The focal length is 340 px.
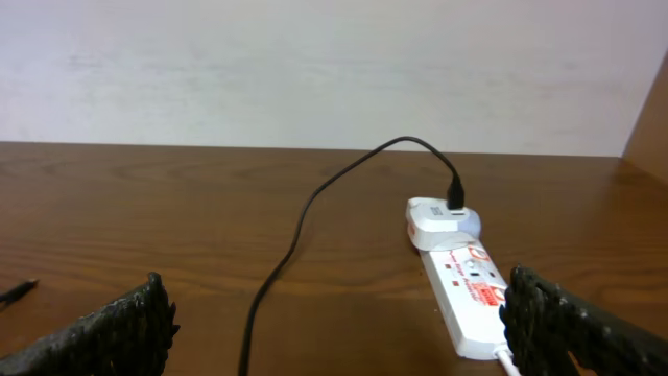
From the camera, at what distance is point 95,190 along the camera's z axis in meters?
0.486

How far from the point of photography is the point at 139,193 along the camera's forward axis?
1.574 ft

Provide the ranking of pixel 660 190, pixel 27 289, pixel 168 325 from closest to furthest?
1. pixel 168 325
2. pixel 27 289
3. pixel 660 190

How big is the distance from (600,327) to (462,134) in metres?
0.600

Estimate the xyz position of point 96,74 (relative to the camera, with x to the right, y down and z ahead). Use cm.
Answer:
(-39.3, -18.7, 56.2)

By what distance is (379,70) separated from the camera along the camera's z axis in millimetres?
566

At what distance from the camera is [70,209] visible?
0.443 metres

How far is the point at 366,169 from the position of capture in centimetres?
55.9

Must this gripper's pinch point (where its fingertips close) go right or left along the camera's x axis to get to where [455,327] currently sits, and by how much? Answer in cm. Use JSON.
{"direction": "right", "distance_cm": 10.2}

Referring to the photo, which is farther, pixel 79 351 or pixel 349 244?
pixel 349 244

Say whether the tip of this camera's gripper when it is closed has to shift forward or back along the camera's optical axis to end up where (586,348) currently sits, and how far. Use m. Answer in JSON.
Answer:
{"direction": "back", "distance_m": 0.030}

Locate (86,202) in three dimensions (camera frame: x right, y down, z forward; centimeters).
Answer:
(-33.4, 2.1, 45.8)

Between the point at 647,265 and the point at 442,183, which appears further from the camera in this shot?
the point at 442,183

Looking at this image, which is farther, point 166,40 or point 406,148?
point 406,148

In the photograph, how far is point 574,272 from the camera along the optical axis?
359 millimetres

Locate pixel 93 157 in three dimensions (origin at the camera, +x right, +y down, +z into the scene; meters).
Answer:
(-0.414, -0.051, 0.585)

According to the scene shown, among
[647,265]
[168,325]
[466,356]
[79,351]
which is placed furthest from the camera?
[647,265]

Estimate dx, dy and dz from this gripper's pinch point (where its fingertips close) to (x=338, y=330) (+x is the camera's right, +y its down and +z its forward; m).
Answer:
(0.007, 0.089, 0.195)

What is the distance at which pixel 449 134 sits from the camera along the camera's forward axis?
24.36 inches

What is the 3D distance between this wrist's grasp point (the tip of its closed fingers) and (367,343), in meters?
0.211

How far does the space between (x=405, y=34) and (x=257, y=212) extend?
36.4 cm

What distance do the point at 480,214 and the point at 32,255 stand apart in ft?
1.747

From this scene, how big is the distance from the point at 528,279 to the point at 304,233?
33.6cm

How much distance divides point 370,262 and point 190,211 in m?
0.245

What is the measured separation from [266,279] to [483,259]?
21.8cm

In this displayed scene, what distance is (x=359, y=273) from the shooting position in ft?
1.153

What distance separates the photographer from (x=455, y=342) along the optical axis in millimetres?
276
